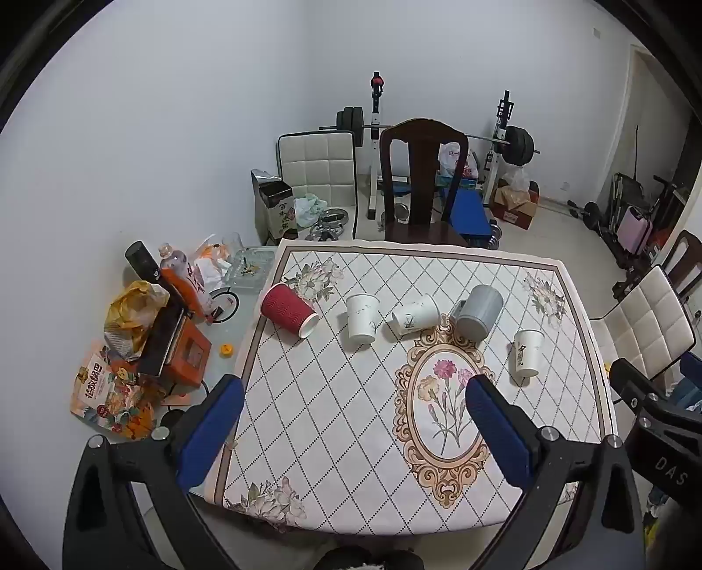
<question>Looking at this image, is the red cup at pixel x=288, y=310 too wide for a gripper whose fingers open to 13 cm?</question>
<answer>Nope</answer>
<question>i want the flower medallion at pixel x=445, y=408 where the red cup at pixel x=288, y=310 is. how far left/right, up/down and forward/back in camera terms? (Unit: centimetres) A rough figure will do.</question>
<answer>32 to the left, 19 up and 8 forward</answer>
